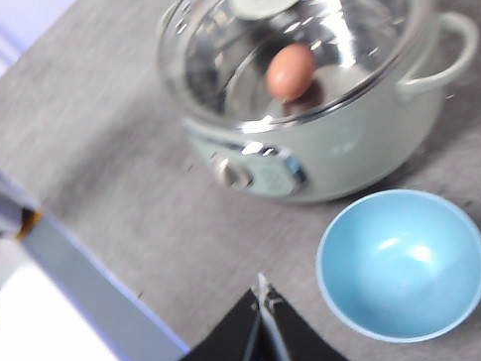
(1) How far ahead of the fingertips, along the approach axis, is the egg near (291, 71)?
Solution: 32.1 cm
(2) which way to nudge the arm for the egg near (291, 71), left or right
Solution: Right
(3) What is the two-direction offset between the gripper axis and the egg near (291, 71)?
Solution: Right 2.7 cm; up 4.3 cm
